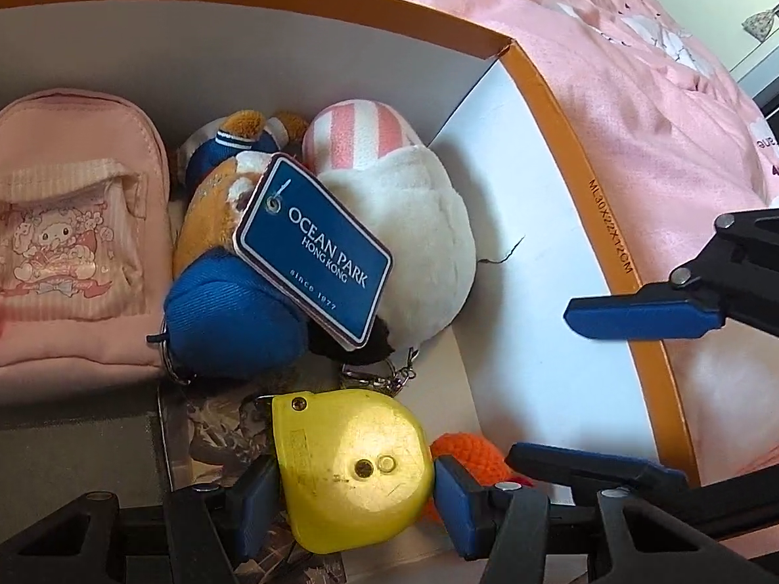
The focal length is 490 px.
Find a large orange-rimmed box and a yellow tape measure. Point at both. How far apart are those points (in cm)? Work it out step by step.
Large orange-rimmed box: at (193, 42), depth ≈ 15.4 cm
Yellow tape measure: at (353, 457), depth ≈ 14.6 cm
Gap across the image ≈ 16.3 cm
Depth gap = 15.4 - 14.6 = 0.8 cm
Total distance = √(gap across the image² + depth gap²) = √(16.3² + 0.8²) = 16.3 cm
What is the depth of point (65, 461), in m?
0.136
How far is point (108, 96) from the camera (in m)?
0.157
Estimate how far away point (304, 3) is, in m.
0.151
